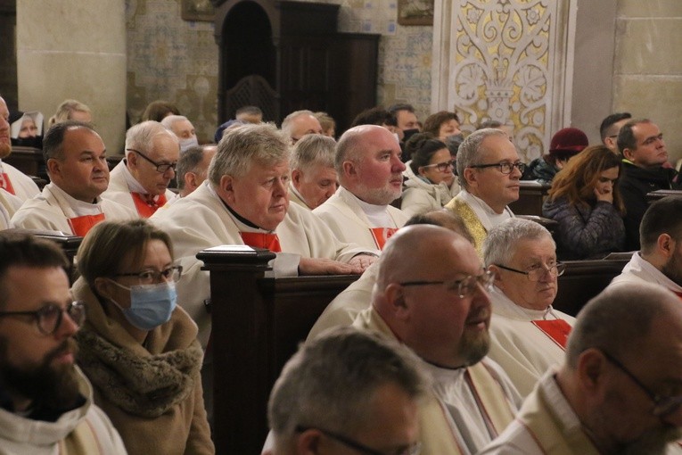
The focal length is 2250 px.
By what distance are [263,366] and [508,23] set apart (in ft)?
41.9

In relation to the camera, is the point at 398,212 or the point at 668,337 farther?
the point at 398,212

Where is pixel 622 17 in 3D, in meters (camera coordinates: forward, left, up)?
(19.02, -2.38, 1.78)

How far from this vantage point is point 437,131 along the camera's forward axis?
1911 cm

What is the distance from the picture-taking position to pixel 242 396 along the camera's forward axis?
308 inches

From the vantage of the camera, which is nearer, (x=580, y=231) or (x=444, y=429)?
(x=444, y=429)

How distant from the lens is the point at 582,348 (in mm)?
4586

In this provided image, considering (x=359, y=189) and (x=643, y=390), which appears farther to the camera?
(x=359, y=189)

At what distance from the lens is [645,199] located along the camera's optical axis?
1416 cm

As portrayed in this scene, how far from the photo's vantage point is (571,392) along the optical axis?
15.3 ft

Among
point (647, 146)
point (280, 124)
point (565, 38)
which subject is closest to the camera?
point (647, 146)

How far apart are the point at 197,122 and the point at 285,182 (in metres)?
19.1

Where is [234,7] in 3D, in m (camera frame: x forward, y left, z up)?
(26.73, 1.27, 2.62)

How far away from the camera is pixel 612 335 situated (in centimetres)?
453

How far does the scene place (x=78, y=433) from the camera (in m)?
5.09

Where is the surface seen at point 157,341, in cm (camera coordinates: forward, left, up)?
(664, 54, -34)

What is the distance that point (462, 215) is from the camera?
38.9 ft

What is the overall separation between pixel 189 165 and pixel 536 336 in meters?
4.60

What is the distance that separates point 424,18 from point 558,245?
12.4 m

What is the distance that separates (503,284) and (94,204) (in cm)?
315

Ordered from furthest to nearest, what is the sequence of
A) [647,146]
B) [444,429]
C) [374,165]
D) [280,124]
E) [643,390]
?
[280,124], [647,146], [374,165], [444,429], [643,390]

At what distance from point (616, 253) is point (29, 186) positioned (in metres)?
4.47

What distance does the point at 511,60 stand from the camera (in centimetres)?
2042
